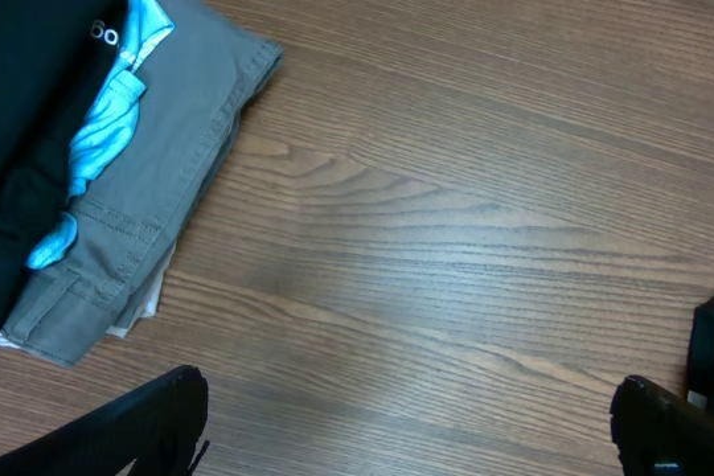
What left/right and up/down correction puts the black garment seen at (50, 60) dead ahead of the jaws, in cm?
left 20.0 centimetres, up 5.8 centimetres

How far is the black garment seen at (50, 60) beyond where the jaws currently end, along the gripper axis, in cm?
18.3 centimetres

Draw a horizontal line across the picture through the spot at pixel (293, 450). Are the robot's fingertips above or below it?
above

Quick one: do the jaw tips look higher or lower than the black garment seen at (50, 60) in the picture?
lower

